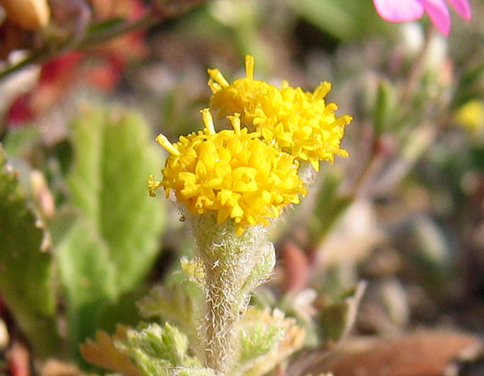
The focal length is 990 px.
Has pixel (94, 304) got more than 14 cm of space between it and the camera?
no
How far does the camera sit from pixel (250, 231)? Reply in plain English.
In this image, the depth of pixel (250, 231) is roughly 5.6 cm.
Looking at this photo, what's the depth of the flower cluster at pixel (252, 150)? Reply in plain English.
The distance from the camera to the flower cluster at pixel (252, 150) is 5.6 cm.
